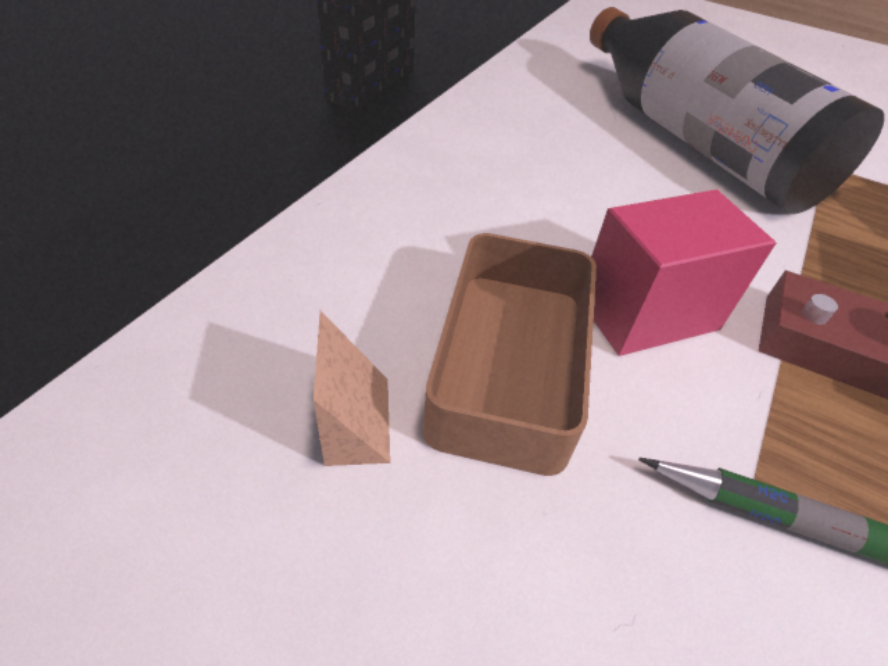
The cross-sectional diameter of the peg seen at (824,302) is 1.1 cm.
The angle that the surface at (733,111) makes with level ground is 70°.
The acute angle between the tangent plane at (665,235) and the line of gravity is 90°.
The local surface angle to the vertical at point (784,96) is 54°.
